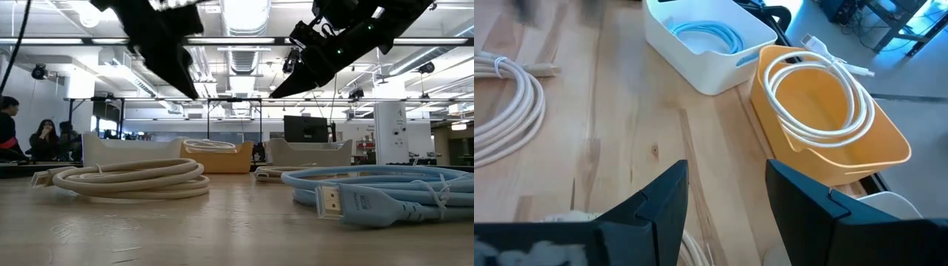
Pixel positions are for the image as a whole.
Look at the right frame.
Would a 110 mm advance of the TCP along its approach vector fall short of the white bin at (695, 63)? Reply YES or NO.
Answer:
YES
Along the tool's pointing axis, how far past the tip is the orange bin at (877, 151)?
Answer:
Approximately 16.6 cm.
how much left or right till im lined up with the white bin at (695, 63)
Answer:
3.1 cm to the left.
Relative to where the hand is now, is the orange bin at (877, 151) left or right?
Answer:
For the orange bin at (877, 151), it's right.
